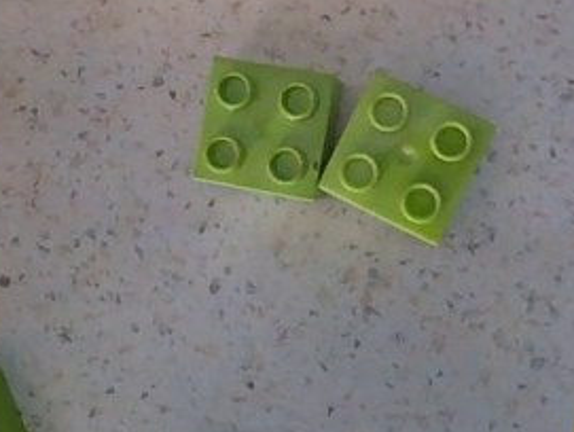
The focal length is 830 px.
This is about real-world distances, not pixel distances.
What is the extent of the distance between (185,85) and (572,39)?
0.335ft

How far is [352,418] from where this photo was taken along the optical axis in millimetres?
224

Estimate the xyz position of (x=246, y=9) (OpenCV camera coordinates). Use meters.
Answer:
(-0.011, -0.057, 0.223)

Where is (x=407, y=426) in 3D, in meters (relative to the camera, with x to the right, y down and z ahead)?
(0.031, 0.053, 0.221)

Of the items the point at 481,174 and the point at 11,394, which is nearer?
the point at 481,174

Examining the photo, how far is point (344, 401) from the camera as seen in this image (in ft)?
0.734

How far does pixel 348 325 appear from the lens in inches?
8.75

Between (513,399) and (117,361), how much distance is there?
10.5 centimetres

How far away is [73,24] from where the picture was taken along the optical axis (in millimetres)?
231

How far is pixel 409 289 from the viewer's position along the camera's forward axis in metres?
0.219

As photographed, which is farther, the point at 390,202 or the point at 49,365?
the point at 49,365

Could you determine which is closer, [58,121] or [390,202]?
[390,202]

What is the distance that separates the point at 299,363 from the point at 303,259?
0.027 m

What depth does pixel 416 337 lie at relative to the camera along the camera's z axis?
0.220m

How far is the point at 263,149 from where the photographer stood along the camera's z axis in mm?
204

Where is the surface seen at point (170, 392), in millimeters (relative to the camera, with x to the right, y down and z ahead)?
(-32, 48, 232)

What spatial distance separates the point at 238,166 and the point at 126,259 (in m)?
0.050

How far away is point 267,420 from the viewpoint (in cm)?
22.7

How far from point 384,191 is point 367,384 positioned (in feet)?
0.179

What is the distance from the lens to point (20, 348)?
239 millimetres

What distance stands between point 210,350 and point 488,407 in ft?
0.240
